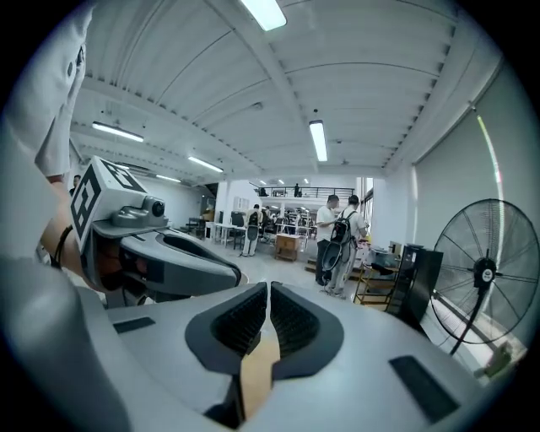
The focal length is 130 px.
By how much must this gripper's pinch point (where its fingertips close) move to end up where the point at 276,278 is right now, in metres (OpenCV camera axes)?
(0.127, 1.194, 2.416)

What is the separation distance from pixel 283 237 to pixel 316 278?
1.602 m

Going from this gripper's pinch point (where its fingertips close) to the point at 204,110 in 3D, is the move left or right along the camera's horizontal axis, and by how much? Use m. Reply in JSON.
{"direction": "left", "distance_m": 1.123}

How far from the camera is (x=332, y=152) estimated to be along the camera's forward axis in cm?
262.4

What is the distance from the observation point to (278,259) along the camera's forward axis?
3801 mm

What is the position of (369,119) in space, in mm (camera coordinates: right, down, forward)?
(1557, -1573, 1391)

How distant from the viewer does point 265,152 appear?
3091 millimetres

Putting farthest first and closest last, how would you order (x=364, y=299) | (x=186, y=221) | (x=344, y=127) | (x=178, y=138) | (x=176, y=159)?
(x=186, y=221)
(x=176, y=159)
(x=178, y=138)
(x=344, y=127)
(x=364, y=299)

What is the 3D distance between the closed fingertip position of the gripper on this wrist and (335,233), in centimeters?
204.2

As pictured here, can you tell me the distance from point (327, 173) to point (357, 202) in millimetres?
1805

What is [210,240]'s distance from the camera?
187.02 inches

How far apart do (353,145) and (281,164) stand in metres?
2.144

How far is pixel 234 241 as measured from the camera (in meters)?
4.415

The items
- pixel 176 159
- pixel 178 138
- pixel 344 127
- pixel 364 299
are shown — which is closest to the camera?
pixel 364 299

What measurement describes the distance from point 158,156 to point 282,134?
152.42 inches

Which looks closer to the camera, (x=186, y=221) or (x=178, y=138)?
(x=178, y=138)

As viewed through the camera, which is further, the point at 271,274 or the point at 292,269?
the point at 292,269

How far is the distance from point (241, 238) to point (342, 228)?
11.510 feet

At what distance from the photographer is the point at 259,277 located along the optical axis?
8.196 feet

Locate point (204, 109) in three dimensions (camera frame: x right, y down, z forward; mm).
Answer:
(-1109, -1842, 1595)

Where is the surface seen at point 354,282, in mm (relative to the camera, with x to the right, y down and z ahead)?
(1911, 1444, 2397)

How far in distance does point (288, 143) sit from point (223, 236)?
396.6 centimetres

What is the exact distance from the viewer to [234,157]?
331.4 centimetres

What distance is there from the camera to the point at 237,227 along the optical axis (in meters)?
4.413

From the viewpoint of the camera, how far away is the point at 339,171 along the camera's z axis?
3189mm

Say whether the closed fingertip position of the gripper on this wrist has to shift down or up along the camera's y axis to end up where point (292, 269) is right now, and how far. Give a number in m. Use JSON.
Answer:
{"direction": "down", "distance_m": 1.244}
